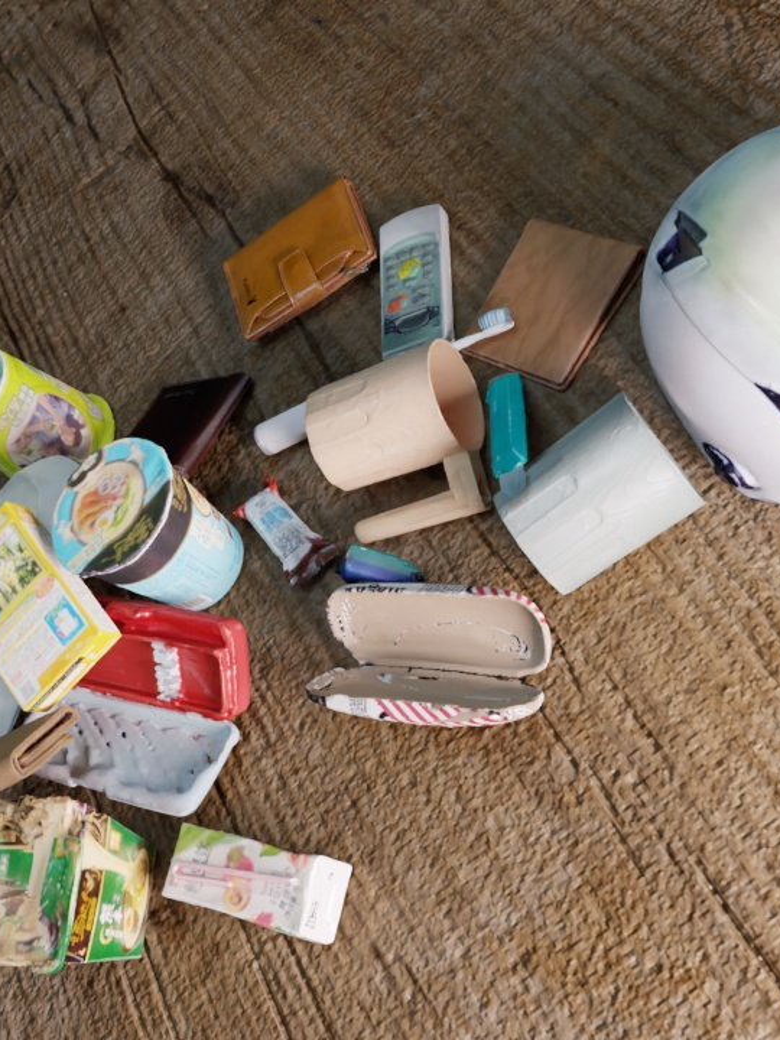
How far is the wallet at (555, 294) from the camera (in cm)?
95.0
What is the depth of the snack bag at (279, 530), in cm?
99.7
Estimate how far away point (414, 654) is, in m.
0.82
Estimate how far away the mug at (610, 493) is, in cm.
84.3
